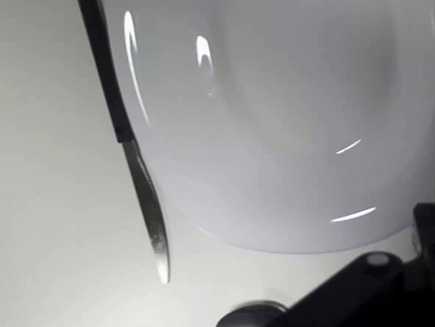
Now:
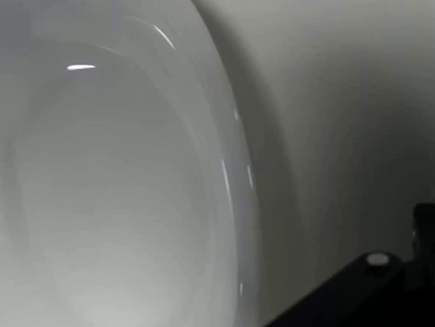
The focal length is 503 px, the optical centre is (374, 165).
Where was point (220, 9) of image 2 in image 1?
out of view
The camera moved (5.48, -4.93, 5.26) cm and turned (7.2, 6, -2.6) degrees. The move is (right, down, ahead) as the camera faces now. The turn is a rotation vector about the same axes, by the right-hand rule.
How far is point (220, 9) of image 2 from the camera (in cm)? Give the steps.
Match in image 1: out of view, so can't triangulate
Depth by eye ≈ 20.4 cm
